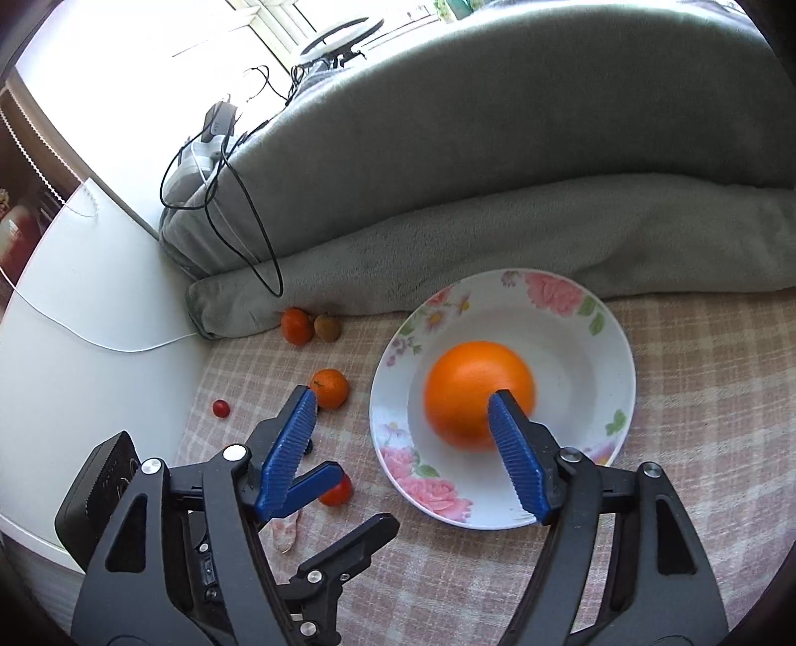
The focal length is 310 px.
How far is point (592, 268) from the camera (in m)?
0.19
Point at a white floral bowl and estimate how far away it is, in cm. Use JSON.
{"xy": [562, 293], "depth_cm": 19.2}
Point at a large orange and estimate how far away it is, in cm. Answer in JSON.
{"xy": [473, 393], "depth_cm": 14.9}
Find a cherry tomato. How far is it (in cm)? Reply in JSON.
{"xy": [221, 409], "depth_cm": 35.1}
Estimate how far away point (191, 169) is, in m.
0.31
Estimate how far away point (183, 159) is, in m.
0.32
